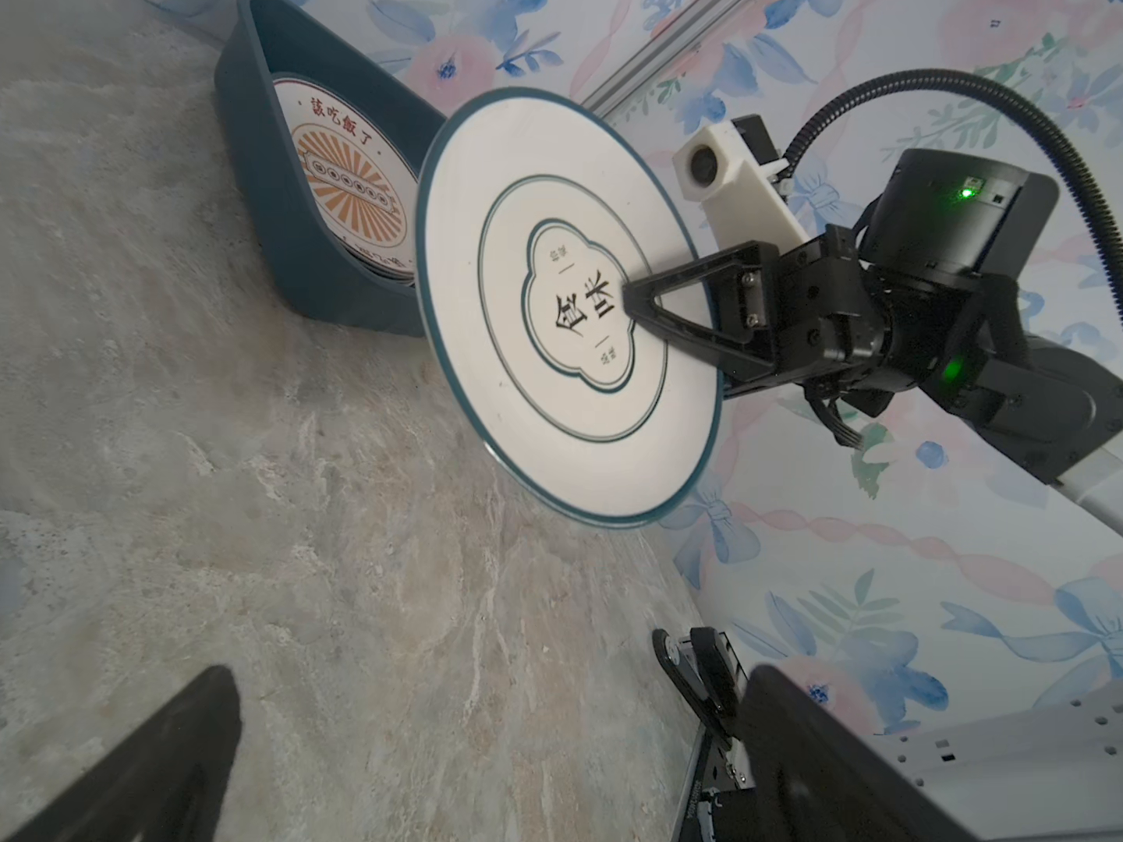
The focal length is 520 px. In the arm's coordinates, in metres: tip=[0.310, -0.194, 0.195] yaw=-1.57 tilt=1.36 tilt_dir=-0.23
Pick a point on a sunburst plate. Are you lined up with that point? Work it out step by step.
Sunburst plate: at (356, 191)
Spot straight below the gripper: (95, 827)
Offset right in the picture ~ -0.007 m (as if seen from straight overhead; perspective puts the point's pixel right of the landing spot)
Offset up in the picture ~ 0.397 m
Picture right, in the arm's axes = (cos(yaw), sin(yaw)) = (cos(-1.57), sin(-1.57)) = (0.001, -1.000)
Picture up, in the arm's axes = (-sin(yaw), cos(yaw)) = (1.000, 0.001)
Move = offset right * picture right + offset up * picture up = -0.007 * (0.001, -1.000) + 0.397 * (1.000, 0.001) = (0.397, 0.007) m
Goal = tip + move = (0.310, -0.194) + (0.397, 0.007) = (0.707, -0.187) m
Length of the move = sqrt(0.397**2 + 0.007**2) = 0.397 m
Lined up (within 0.02 m)? 0.397 >= 0.02, so no
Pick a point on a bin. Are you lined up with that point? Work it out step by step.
Bin: at (275, 235)
Spot straight below the gripper: (95, 827)
Offset right in the picture ~ -0.044 m (as if seen from straight overhead; perspective puts the point's pixel right of the landing spot)
Offset up in the picture ~ 0.283 m
Picture right, in the arm's axes = (cos(yaw), sin(yaw)) = (cos(-1.57), sin(-1.57)) = (0.001, -1.000)
Picture up, in the arm's axes = (-sin(yaw), cos(yaw)) = (1.000, 0.001)
Move = offset right * picture right + offset up * picture up = -0.044 * (0.001, -1.000) + 0.283 * (1.000, 0.001) = (0.283, 0.044) m
Goal = tip + move = (0.310, -0.194) + (0.283, 0.044) = (0.593, -0.150) m
Length of the move = sqrt(0.283**2 + 0.044**2) = 0.286 m
Lined up (within 0.02 m)? 0.286 >= 0.02, so no
